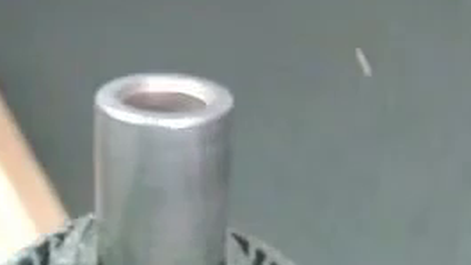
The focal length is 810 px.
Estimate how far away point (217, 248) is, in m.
0.12
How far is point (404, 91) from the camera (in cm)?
25.2
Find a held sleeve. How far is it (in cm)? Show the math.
Position in the image: (164, 178)
Edge pixels: (95, 213), (226, 213)
Size in pixels = 226 - 95 = 131 px
Actual size ≈ 2.0 cm
Distance from the camera = focal length · actual size / size in pixels = 810 · 2.0 / 131 = 12.4 cm
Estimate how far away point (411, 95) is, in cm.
25.1
